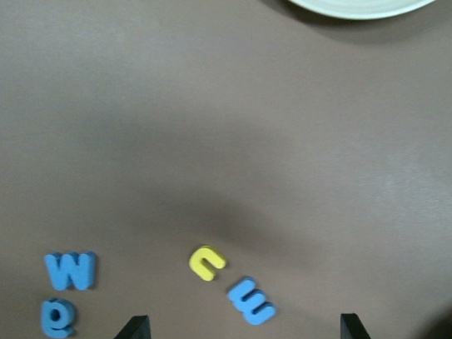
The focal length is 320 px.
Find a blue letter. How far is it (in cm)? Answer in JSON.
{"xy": [70, 268], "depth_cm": 26.4}
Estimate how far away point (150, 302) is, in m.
0.272
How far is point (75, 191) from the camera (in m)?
0.263
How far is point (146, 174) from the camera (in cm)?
25.8
